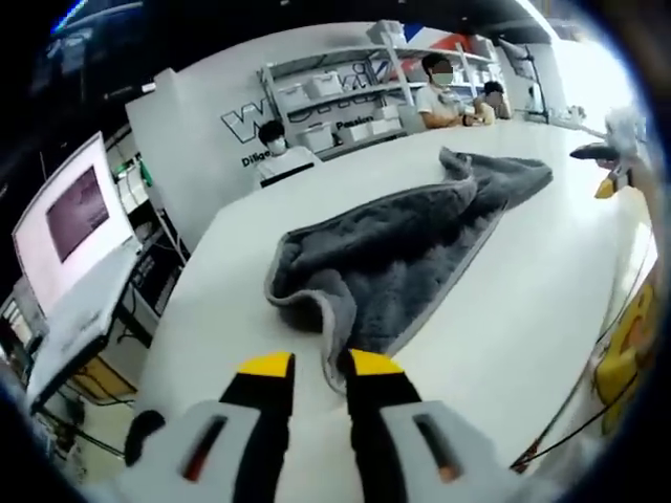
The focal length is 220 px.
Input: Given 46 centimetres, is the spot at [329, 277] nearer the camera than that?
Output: Yes
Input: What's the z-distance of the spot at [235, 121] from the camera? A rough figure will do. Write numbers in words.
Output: Two hundred six centimetres
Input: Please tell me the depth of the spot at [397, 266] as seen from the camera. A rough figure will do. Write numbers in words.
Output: Twenty-four centimetres
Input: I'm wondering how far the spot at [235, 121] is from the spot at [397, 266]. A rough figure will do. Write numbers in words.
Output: Two hundred sixty-seven centimetres
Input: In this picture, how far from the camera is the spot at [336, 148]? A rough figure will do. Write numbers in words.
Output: Two hundred thirteen centimetres
